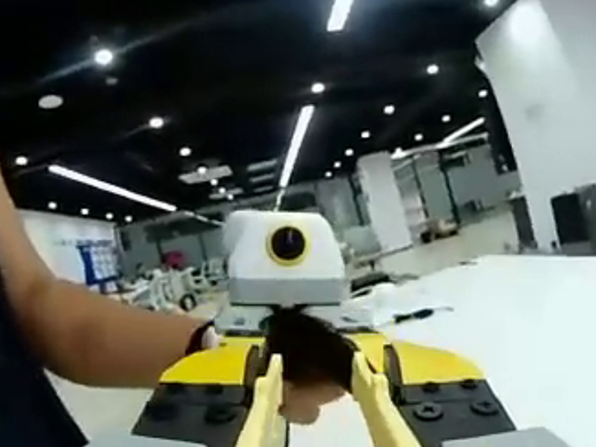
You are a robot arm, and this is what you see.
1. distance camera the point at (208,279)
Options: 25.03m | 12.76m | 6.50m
6.50m
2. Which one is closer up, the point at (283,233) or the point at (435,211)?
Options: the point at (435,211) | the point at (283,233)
the point at (283,233)
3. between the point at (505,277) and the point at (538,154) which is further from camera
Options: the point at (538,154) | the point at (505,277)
the point at (538,154)
